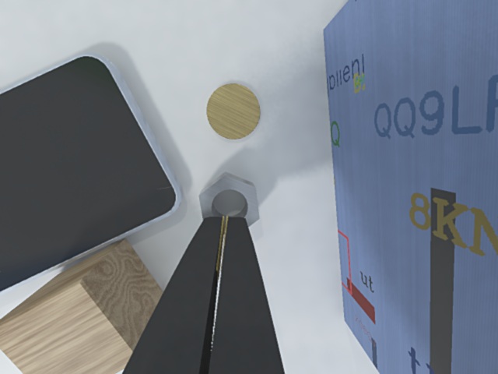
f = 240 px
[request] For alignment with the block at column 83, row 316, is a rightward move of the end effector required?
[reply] No
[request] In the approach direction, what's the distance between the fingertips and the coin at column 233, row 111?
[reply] 3.8 cm
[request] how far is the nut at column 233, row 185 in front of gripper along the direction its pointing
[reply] 1.2 cm
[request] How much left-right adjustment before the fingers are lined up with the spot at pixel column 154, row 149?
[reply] 3.2 cm left
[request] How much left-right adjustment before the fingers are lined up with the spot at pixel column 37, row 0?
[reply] 7.7 cm left
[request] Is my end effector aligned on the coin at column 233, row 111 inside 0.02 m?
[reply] No
